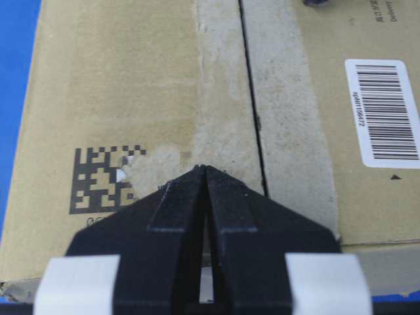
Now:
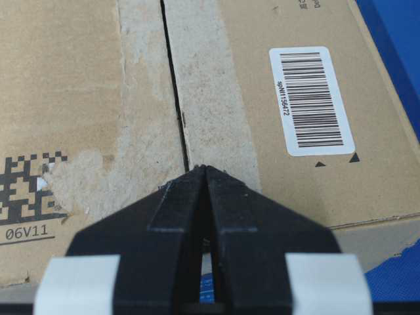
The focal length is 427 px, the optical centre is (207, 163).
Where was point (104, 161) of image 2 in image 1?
[182, 157]
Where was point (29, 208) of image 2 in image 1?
[109, 198]
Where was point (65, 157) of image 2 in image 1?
[144, 151]
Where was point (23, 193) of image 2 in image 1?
[104, 183]
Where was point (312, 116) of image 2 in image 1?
[387, 129]
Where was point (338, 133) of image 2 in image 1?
[414, 147]
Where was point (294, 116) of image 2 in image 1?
[369, 127]
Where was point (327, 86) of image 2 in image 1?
[402, 100]
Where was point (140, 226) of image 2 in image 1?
on the gripper
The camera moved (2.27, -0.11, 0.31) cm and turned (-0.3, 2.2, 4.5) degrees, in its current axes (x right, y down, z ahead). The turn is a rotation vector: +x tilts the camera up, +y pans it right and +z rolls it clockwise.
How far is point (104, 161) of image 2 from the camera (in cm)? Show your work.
In image 1: (182, 157)
Lens distortion: small
With the camera's turn undone = (182, 157) rotated by (0.3, -2.2, -4.5) degrees = (165, 157)
Disparity in x = 165 − 104 = 61 px
Pixels from centre = 165 − 207 = -42 px
Depth = (focal length × move right − pixels from centre × move ahead) ÷ disparity = (427 × 2.27 − (-42) × 0.31) ÷ 61 = (969.29 − (-13.02)) ÷ 61 = 982.31 ÷ 61 = 16.1 cm
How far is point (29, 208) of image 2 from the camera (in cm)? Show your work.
In image 1: (109, 198)
Lens distortion: small
With the camera's turn undone = (109, 198) rotated by (0.3, -2.2, -4.5) degrees = (95, 204)
Disparity in x = 95 − 29 = 66 px
Pixels from centre = 95 − 207 = -112 px
Depth = (focal length × move right − pixels from centre × move ahead) ÷ disparity = (427 × 2.27 − (-112) × 0.31) ÷ 66 = (969.29 − (-34.72)) ÷ 66 = 1004.01 ÷ 66 = 15.2 cm
